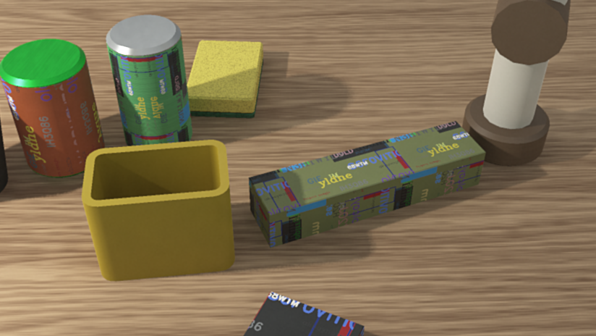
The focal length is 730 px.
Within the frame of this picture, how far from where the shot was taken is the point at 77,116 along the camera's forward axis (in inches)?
25.49

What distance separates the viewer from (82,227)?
0.636 m

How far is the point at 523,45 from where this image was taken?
2.027 feet

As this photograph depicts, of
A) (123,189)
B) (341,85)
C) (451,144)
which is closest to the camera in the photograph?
(123,189)

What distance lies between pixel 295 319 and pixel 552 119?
0.381 m

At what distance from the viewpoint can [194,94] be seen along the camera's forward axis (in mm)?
742

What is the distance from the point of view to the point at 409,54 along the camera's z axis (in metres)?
0.845

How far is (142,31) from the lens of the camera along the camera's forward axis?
648mm

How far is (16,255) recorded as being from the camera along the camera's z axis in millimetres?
611

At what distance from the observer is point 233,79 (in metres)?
0.762

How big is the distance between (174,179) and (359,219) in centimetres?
16.4

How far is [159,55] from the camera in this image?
63.2cm

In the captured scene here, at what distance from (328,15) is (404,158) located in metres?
0.327

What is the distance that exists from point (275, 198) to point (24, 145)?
242 mm

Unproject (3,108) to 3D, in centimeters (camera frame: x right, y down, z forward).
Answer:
(-30.8, -6.3, 76.5)

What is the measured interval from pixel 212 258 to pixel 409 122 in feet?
0.890

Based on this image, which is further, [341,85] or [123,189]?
[341,85]

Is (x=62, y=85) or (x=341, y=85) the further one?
(x=341, y=85)

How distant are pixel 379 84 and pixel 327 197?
9.21 inches

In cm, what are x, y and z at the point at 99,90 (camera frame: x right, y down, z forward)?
(-21.5, -8.4, 79.0)

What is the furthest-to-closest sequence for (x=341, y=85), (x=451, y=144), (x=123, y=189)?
1. (x=341, y=85)
2. (x=451, y=144)
3. (x=123, y=189)

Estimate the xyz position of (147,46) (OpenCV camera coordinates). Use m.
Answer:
(-0.130, -0.104, 0.629)
